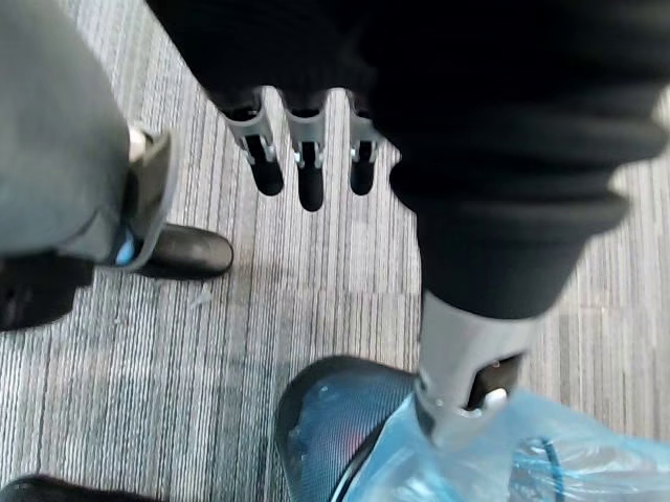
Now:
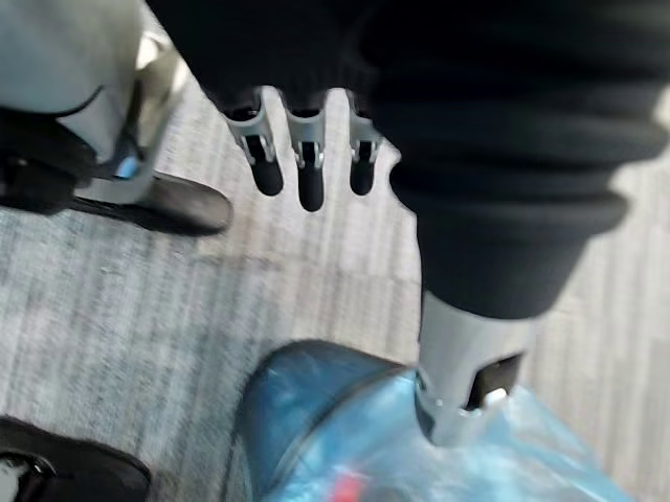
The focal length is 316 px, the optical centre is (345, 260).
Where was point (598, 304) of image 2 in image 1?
[626, 293]
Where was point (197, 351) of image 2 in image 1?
[215, 392]
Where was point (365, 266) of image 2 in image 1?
[374, 285]
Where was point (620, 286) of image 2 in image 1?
[648, 270]
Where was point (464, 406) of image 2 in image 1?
on the gripper
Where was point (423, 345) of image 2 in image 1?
on the gripper
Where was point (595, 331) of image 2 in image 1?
[626, 321]
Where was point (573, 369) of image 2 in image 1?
[606, 365]
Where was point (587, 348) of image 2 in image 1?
[620, 341]
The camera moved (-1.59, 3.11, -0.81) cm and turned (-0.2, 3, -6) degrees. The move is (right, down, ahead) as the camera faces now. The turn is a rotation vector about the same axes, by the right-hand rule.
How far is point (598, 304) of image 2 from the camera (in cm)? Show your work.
Match in image 1: (626, 293)
Lens distortion: small
Corrected for the turn = (626, 293) rotated by (0.2, -3, 6) degrees = (593, 318)
Parallax in y = 318 - 304 = 14 px
Pixels from centre = 318 - 260 = 58 px
Depth = (focal length × move down - pixels from centre × move ahead) / parallax = (316 × 3.11 - 58 × (-0.81)) / 14 = (982.76 - (-46.98)) / 14 = 1029.74 / 14 = 73.6 cm
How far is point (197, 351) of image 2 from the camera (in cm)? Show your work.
Match in image 1: (215, 392)
Lens distortion: small
Corrected for the turn = (215, 392) rotated by (0.2, -3, 6) degrees = (182, 378)
Parallax in y = 378 - 351 = 27 px
Pixels from centre = 378 - 260 = 118 px
Depth = (focal length × move down - pixels from centre × move ahead) / parallax = (316 × 3.11 - 118 × (-0.81)) / 27 = (982.76 - (-95.58)) / 27 = 1078.34 / 27 = 39.9 cm
